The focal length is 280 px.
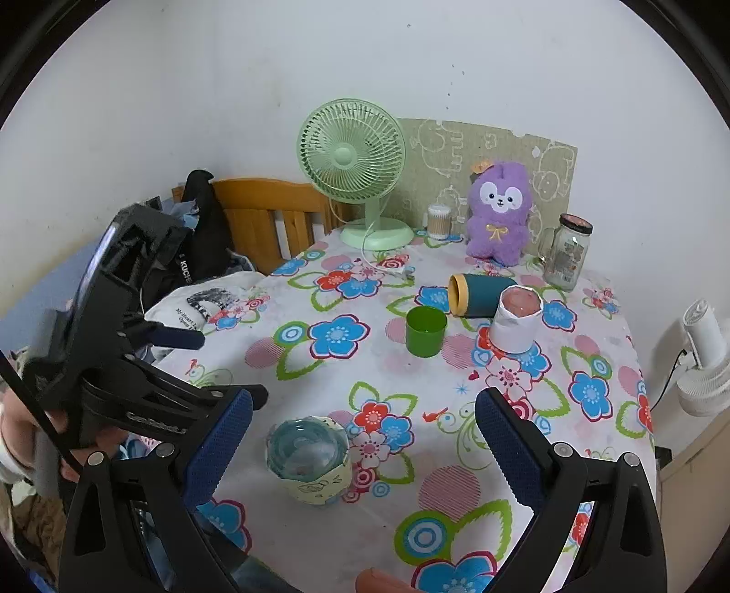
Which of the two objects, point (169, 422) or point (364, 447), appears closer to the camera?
point (169, 422)

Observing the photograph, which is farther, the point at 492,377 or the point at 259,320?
the point at 259,320

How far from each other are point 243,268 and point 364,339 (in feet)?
2.713

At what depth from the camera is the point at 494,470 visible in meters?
0.225

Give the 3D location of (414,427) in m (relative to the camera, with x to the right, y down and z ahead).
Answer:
(0.053, 0.122, 0.275)

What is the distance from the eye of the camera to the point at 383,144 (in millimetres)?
435

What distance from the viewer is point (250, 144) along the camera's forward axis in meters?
0.773

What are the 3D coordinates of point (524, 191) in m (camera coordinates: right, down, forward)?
(0.333, -0.250, 0.475)

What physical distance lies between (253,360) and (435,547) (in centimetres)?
31.6

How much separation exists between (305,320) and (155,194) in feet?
5.040

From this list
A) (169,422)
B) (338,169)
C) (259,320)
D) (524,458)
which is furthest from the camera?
(338,169)

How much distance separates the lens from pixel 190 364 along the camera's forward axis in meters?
0.355

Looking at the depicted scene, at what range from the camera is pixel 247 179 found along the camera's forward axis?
828 mm

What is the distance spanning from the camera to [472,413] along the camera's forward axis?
0.282 m

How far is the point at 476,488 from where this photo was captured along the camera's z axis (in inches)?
8.38

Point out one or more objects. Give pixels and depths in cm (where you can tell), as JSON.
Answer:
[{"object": "green cup", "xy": [425, 330]}, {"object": "green fan", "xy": [354, 171], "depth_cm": 47.3}, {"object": "pale printed sleeve", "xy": [322, 489], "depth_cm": 18.6}, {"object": "white-wrapped cup", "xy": [518, 319], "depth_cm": 31.0}]

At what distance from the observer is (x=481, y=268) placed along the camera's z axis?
530 millimetres

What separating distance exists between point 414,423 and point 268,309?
30.1cm
